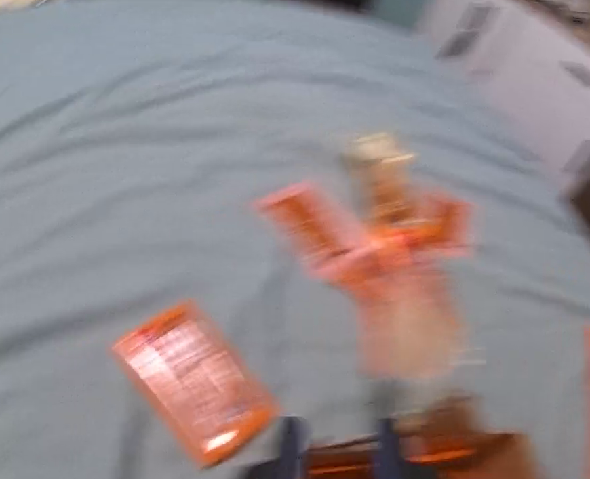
Need depth of the brown cardboard box near (495,450) from the camera. In inches, please.
Answer:
8.9
I need to know which is nearer the camera, the point at (298,190) or the point at (48,36).
Answer:
point at (298,190)
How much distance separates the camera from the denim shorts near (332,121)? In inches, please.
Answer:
Not in frame.
Where along the depth axis is the point at (324,257), counting from the camera? In inches, please.
Answer:
14.5
Report the depth value at the grey-blue bed sheet near (41,198). In inches, please.
Answer:
13.4
